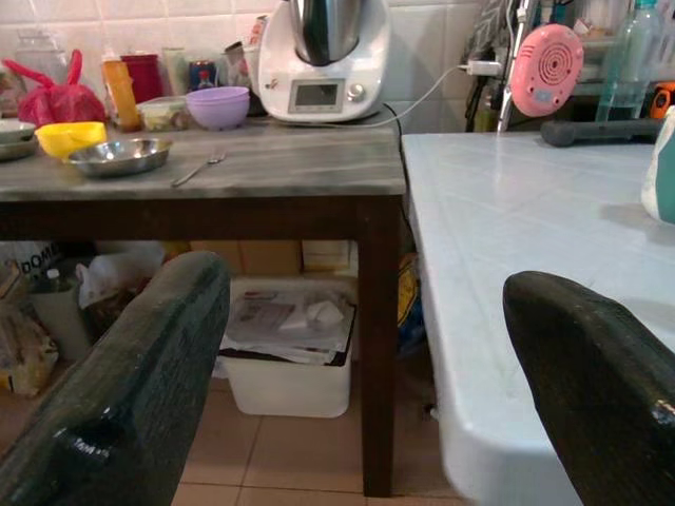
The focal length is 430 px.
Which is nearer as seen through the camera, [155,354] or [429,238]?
[155,354]

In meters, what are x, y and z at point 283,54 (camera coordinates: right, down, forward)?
(-0.133, -0.441, 0.955)

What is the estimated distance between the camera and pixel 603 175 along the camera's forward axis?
0.553 m

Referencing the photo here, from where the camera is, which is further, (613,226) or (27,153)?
(27,153)

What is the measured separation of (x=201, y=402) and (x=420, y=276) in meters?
0.317

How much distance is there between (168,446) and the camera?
6.7 centimetres

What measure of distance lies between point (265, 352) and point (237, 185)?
1.714ft

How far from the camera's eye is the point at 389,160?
2.141 ft

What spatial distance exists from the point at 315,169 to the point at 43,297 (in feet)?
3.466

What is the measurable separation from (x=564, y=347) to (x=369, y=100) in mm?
875

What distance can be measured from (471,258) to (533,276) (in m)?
0.264

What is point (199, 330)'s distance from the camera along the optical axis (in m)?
0.079

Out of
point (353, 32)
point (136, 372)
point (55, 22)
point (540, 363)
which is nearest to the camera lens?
point (136, 372)

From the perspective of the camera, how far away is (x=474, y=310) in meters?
0.281

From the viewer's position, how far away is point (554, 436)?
8.3 centimetres

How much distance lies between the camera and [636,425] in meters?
0.061

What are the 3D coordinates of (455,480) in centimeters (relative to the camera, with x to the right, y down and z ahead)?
(5.6, 11.3, 20.9)

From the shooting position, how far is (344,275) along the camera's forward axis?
3.901 feet

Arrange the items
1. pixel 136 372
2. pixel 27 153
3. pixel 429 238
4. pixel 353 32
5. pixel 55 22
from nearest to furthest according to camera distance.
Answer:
pixel 136 372
pixel 429 238
pixel 27 153
pixel 353 32
pixel 55 22

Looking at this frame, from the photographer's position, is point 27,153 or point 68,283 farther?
point 68,283

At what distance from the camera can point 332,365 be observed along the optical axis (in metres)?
0.962

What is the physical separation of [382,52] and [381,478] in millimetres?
899

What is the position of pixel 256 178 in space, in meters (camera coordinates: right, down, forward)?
(-0.120, -0.101, 0.601)
